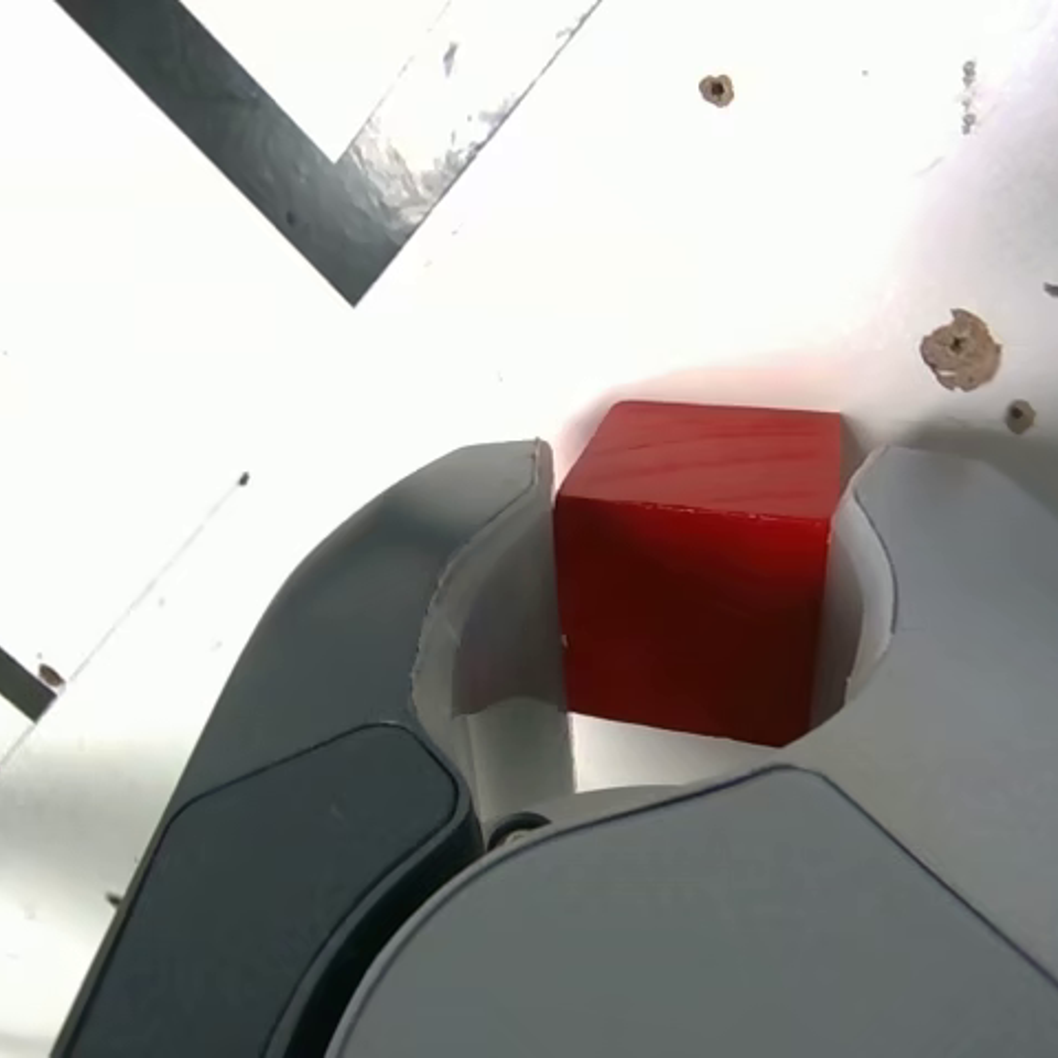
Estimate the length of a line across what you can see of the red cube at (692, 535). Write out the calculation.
Physical size ≈ 5.5 cm
Opposite edges: (668, 727), (709, 406)
Size in pixels = sqrt((709 - 668)^2 + (727 - 406)^2) = 324 px
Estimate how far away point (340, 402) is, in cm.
17.6
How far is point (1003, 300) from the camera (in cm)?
13.1
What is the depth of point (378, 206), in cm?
15.4
